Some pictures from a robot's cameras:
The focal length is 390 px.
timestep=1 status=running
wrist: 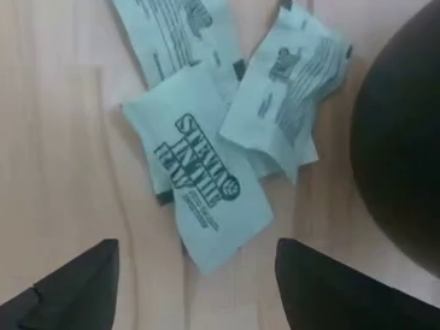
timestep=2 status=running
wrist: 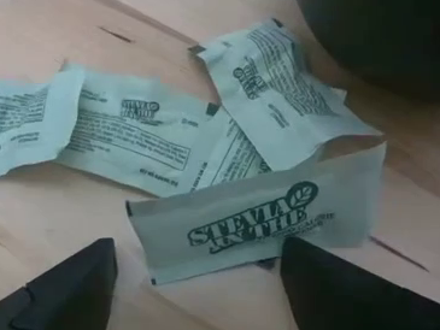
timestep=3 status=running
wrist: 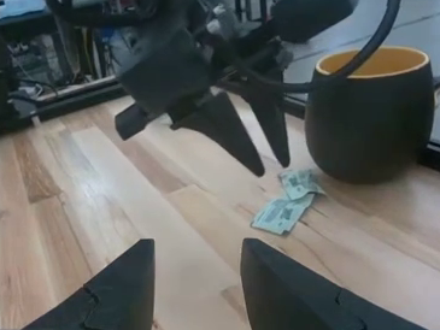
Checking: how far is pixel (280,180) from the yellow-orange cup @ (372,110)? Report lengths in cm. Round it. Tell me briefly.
Best guess: 11 cm.
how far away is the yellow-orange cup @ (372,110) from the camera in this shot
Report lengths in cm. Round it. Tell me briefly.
About 34 cm from the camera.
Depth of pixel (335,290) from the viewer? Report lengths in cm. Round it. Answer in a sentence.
That's 8 cm.
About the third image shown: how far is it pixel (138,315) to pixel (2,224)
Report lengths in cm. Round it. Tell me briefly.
About 39 cm apart.
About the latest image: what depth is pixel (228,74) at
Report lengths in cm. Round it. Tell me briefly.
About 26 cm.
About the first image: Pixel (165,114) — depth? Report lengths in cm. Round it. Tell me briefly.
Looks like 12 cm.
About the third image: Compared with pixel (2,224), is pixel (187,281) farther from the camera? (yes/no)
No.
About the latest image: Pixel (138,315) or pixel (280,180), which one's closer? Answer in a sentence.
Pixel (138,315) is closer.
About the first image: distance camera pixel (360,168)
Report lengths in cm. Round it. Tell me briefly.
Maybe 14 cm.
